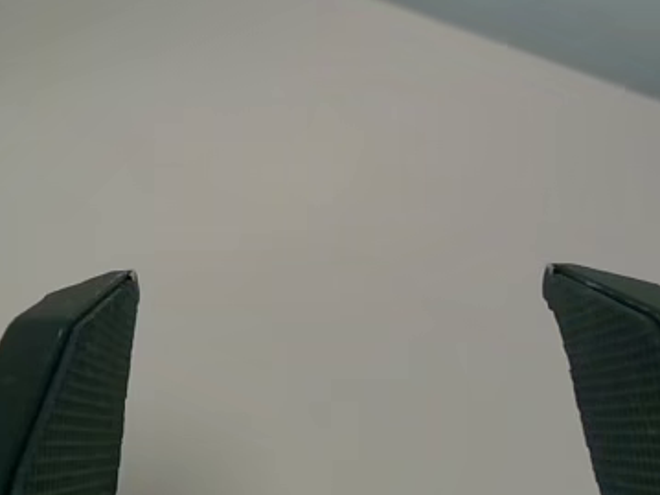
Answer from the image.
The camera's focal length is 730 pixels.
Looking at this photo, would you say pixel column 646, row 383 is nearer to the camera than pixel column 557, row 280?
yes
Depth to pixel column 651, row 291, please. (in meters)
0.089m
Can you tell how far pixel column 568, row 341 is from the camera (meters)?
0.102m
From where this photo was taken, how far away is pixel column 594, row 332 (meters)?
0.094m
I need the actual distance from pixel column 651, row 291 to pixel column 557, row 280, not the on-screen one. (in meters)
0.016m
